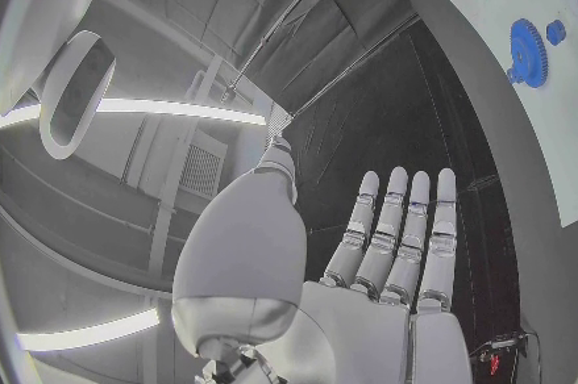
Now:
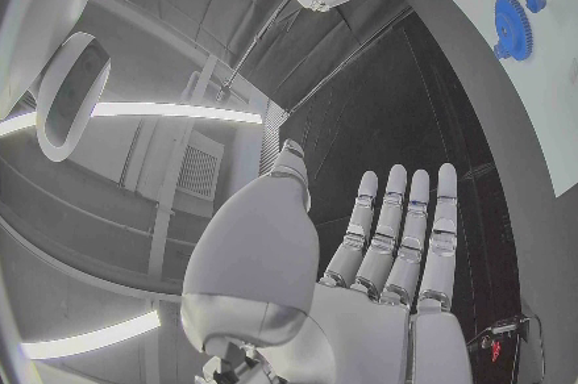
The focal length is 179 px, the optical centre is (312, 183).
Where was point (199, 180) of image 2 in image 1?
[202, 179]
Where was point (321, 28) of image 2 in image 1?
[327, 33]
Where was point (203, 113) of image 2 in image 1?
[207, 113]
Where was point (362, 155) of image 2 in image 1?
[365, 159]
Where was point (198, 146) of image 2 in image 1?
[201, 145]
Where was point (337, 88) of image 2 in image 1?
[342, 94]
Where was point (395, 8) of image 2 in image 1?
[402, 15]
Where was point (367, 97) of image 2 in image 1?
[372, 104]
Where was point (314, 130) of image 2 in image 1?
[318, 135]
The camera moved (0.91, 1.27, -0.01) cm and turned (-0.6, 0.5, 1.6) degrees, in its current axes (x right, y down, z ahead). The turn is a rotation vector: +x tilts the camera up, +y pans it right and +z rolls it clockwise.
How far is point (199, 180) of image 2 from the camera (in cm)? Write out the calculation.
Match in image 1: (202, 179)
Lens distortion: too large to triangulate
Estimated depth ≈ 193.8 cm
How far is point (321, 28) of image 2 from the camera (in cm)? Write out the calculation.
Match in image 1: (327, 33)
Lens distortion: too large to triangulate
Estimated depth ≈ 106.8 cm
